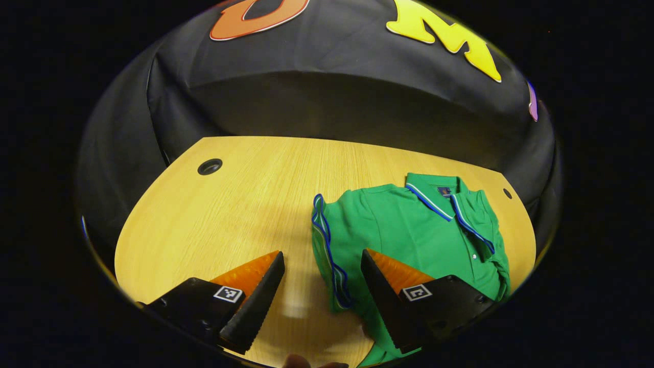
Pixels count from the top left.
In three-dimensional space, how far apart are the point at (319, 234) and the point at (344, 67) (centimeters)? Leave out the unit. 30.1
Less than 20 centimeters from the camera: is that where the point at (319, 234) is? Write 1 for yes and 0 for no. 1
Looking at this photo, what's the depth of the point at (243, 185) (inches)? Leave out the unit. 9.0
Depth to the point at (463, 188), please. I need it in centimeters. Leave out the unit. 24.7
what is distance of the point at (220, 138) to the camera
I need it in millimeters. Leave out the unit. 331
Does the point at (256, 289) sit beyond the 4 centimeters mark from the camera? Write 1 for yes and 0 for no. 1
